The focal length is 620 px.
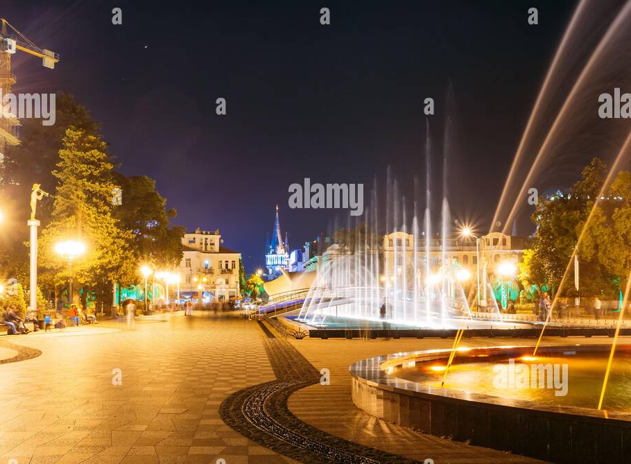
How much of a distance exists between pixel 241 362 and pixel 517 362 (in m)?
7.13

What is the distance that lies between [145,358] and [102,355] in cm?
177

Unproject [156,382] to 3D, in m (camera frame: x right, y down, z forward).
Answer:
(-3.29, 3.11, 12.94)

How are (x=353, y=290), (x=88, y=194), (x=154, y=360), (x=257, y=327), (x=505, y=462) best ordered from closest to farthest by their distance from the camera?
(x=505, y=462) → (x=154, y=360) → (x=257, y=327) → (x=88, y=194) → (x=353, y=290)

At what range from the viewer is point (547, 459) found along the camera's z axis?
6.54m

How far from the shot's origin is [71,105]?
44827mm

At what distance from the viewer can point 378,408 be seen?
8.86 metres

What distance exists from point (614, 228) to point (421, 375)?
40.0 metres

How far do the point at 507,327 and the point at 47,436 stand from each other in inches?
949

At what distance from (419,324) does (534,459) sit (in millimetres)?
29934

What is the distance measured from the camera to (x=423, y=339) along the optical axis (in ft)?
80.1

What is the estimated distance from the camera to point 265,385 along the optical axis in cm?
1240

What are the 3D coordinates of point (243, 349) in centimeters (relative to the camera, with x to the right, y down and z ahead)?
(-237, 390, 2067)

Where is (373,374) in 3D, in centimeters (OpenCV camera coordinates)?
(91, 224, 975)

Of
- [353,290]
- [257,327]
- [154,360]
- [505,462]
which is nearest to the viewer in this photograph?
[505,462]

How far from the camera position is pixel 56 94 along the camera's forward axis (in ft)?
147

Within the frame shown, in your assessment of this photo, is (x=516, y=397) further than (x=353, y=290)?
No

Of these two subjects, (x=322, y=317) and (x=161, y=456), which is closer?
(x=161, y=456)

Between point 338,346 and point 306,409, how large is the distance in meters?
12.1

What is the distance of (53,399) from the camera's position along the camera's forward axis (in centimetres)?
1078

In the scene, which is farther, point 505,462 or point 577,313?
point 577,313

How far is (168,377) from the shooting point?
45.1 ft

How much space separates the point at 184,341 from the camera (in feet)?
80.0
